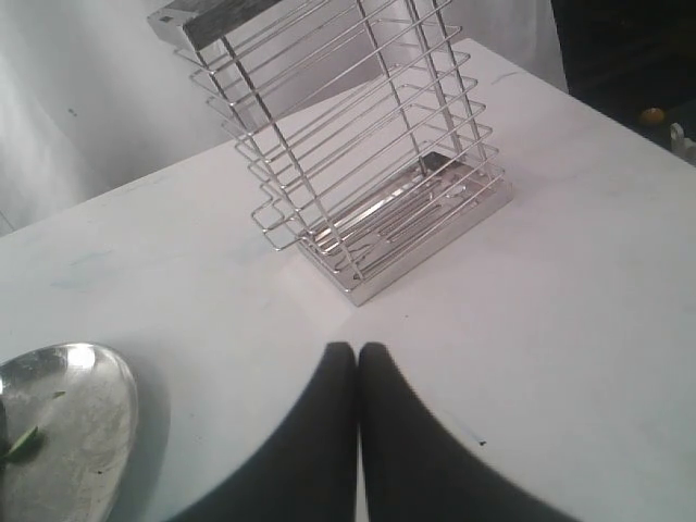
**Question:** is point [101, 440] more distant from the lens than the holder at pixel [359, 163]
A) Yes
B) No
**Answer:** B)

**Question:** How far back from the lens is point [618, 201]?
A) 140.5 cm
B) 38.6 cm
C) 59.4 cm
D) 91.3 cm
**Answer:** B)

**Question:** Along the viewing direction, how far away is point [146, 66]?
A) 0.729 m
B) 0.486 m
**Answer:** A)

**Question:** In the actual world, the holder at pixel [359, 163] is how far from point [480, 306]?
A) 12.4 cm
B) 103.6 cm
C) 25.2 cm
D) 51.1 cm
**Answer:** C)

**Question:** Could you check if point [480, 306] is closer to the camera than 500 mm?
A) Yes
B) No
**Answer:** A)

